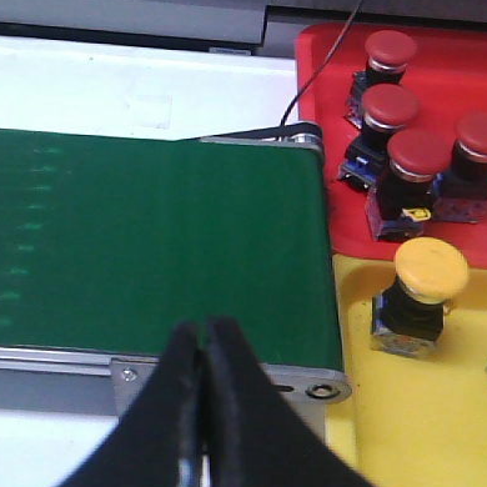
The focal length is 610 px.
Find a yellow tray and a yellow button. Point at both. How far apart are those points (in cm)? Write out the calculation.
Yellow tray: pixel (423, 427), depth ≈ 34.5 cm
Yellow button: pixel (432, 270), depth ≈ 32.1 cm
Gap in the image plane ≈ 9.0 cm
Depth gap = 34.5 - 32.1 = 2.4 cm
Straight-line distance = sqrt(gap in the image plane^2 + depth gap^2) = sqrt(9.0^2 + 2.4^2) = 9.3 cm
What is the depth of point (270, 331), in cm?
30.2
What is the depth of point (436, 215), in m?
0.439
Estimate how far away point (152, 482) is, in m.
0.065
